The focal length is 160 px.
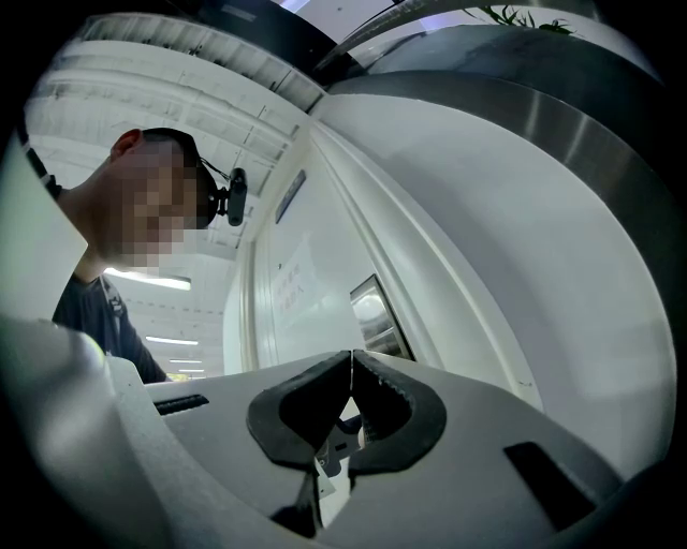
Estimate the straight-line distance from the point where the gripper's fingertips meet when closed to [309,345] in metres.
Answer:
0.33

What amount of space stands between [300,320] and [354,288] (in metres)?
0.23

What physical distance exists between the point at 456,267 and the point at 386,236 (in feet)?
0.38

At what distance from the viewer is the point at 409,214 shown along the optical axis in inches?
7.85

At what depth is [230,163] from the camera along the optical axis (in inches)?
39.97

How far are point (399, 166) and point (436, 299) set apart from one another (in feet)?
0.81

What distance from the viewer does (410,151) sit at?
0.25 metres

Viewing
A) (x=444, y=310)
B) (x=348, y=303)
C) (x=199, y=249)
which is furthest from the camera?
(x=199, y=249)

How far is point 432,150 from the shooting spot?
0.22m

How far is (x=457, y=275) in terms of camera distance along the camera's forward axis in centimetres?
14.5

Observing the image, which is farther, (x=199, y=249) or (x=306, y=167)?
(x=199, y=249)

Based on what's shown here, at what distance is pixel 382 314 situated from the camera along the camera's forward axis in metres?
0.26

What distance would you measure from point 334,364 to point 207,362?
3799mm

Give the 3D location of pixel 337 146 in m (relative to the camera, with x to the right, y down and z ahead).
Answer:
(-0.028, -0.369, 0.406)

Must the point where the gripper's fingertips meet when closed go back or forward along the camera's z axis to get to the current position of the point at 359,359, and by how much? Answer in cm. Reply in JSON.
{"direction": "back", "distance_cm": 2.1}

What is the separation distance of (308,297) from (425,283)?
1.085 feet

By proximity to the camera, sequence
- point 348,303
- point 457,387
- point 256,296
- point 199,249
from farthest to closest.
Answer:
point 199,249 > point 256,296 > point 348,303 > point 457,387

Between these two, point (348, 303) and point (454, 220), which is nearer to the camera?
point (454, 220)

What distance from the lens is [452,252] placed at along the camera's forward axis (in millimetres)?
153

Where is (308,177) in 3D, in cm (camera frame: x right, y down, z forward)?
(-16.5, -40.6, 62.9)

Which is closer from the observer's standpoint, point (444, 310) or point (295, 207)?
point (444, 310)

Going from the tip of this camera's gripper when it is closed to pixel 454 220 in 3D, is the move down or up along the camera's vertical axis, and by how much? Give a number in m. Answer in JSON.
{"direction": "up", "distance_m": 0.121}

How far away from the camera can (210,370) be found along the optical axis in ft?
7.32

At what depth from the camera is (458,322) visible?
0.14 meters

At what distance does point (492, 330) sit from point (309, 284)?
410 mm

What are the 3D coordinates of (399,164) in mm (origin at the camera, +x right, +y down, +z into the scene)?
(99, -202, 265)

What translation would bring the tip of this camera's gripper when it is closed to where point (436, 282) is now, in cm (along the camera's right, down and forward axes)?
(10.8, -4.1, 6.4)
